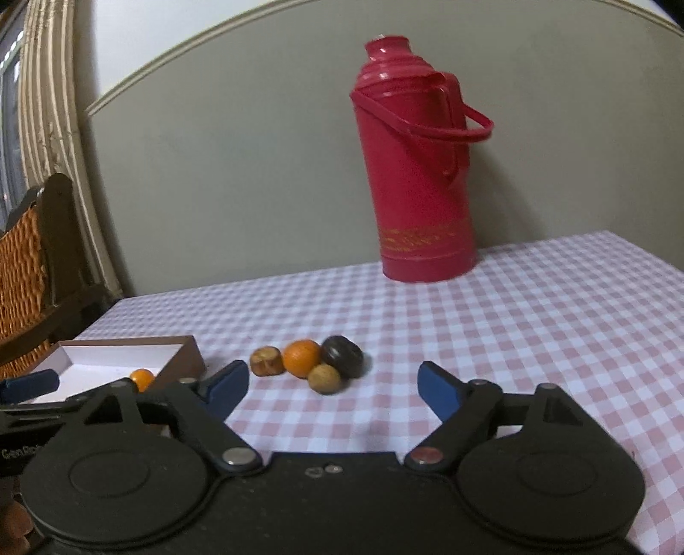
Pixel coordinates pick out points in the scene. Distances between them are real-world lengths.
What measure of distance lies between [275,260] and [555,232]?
55.8cm

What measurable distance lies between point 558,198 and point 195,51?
0.78m

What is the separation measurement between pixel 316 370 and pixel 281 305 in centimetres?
22.1

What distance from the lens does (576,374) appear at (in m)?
0.20

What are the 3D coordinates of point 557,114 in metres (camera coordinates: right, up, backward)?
(0.408, 0.319, -0.410)

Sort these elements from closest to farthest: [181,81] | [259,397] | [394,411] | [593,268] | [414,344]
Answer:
[394,411], [259,397], [414,344], [593,268], [181,81]

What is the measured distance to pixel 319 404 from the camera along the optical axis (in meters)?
0.26

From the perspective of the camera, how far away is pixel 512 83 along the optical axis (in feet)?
1.35

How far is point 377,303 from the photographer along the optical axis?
410 millimetres

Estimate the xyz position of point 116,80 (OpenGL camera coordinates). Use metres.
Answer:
(-0.572, 0.547, -0.549)

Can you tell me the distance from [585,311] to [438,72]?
1.063ft

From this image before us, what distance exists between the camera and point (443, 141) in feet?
1.04

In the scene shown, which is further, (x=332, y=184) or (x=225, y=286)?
(x=225, y=286)

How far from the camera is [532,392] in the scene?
201 mm

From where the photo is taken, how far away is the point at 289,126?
1.718ft

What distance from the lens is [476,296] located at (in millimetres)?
364

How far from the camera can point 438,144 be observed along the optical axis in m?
0.36

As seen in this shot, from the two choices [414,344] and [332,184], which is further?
[332,184]

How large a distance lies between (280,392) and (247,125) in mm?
494

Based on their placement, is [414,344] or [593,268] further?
[593,268]

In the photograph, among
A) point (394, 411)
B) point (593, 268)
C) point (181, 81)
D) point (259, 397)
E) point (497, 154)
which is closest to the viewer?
point (394, 411)

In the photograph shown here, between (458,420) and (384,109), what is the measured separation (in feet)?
1.17

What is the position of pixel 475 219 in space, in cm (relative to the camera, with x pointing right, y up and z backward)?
(25.2, 12.4, -52.2)
